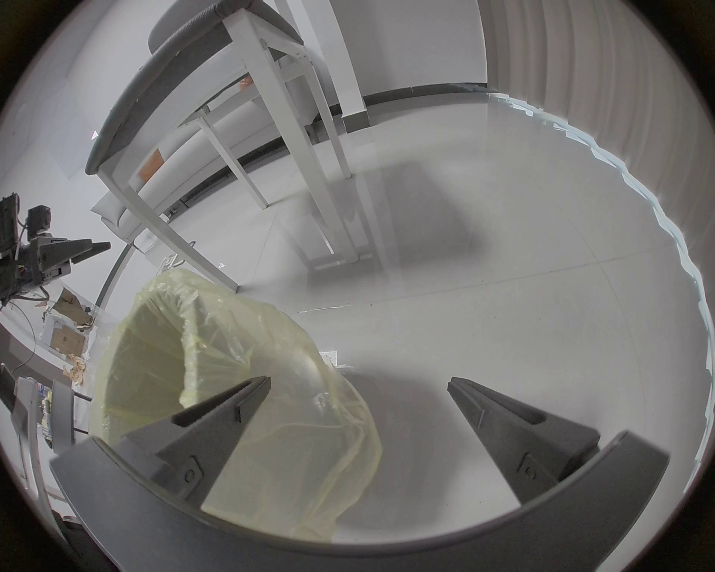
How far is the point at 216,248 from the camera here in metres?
0.627

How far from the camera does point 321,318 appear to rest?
0.347m

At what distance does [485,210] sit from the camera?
36.9 cm

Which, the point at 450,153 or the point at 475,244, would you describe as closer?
the point at 475,244

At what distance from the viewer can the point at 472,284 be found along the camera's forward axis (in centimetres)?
29.6

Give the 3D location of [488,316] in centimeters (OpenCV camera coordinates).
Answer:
(20.4, 4.7, 26.2)

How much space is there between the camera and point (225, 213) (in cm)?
79.0

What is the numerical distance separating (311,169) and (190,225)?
122.9 cm

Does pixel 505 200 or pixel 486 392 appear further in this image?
pixel 505 200

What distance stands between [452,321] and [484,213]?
0.271 metres

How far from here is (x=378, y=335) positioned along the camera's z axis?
0.300m

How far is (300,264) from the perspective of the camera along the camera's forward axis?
0.437 m

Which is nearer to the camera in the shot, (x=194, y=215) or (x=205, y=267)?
(x=205, y=267)

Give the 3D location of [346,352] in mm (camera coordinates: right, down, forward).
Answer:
(-17, 106, 301)

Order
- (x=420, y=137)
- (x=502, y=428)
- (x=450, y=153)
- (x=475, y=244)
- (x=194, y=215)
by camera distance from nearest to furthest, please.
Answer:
(x=502, y=428) → (x=475, y=244) → (x=450, y=153) → (x=420, y=137) → (x=194, y=215)

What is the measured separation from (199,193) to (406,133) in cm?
170.7

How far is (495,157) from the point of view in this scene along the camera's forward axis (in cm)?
46.8

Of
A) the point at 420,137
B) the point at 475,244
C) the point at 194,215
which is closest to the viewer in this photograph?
the point at 475,244

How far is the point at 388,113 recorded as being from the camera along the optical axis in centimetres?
98.3

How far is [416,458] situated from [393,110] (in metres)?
1.629

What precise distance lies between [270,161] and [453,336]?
4.365ft

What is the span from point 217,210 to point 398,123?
106.7 centimetres

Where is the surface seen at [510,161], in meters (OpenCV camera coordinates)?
(0.487, -0.393, 0.442)
